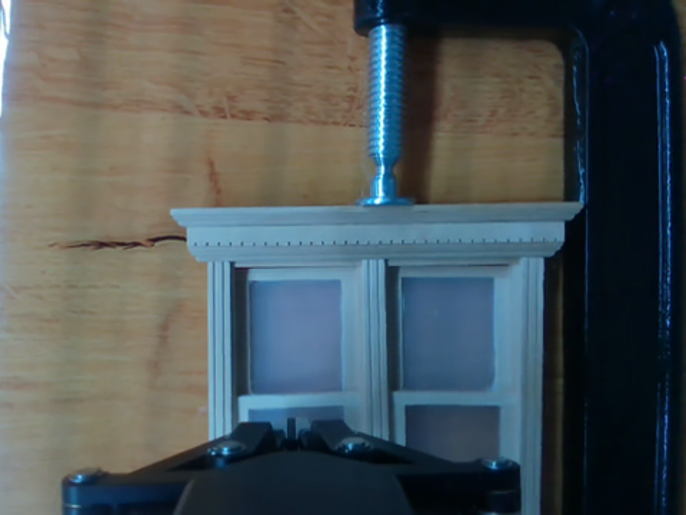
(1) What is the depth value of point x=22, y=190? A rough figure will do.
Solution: 267 mm
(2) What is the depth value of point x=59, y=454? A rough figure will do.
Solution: 272 mm
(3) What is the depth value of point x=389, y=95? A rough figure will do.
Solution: 257 mm
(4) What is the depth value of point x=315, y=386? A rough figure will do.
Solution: 275 mm
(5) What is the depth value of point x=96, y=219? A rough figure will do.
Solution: 269 mm
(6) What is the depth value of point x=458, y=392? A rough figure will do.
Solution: 276 mm
